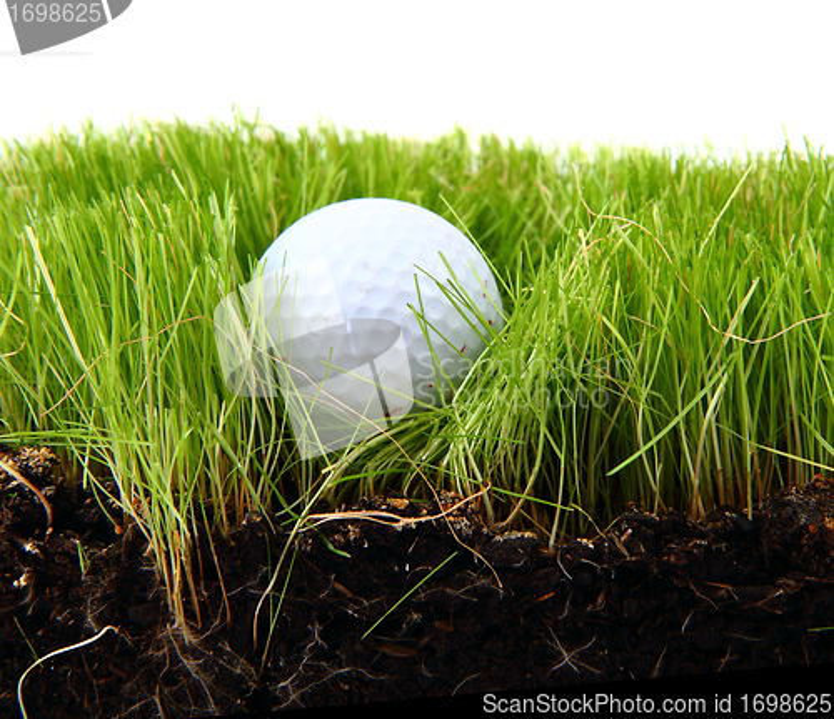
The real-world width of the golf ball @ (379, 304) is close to 4 centimetres.
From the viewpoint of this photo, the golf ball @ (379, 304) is 16 centimetres away.
